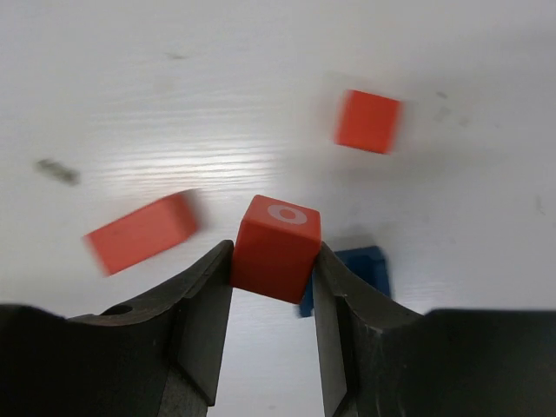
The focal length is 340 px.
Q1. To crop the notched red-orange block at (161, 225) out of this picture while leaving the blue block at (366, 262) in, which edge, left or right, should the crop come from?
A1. left

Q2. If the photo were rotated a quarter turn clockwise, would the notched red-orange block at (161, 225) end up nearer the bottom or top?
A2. top

